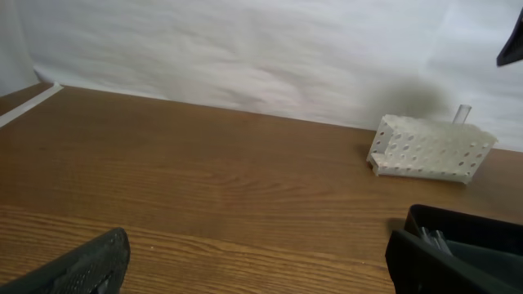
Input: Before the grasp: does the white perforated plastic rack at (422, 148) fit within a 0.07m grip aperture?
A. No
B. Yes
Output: A
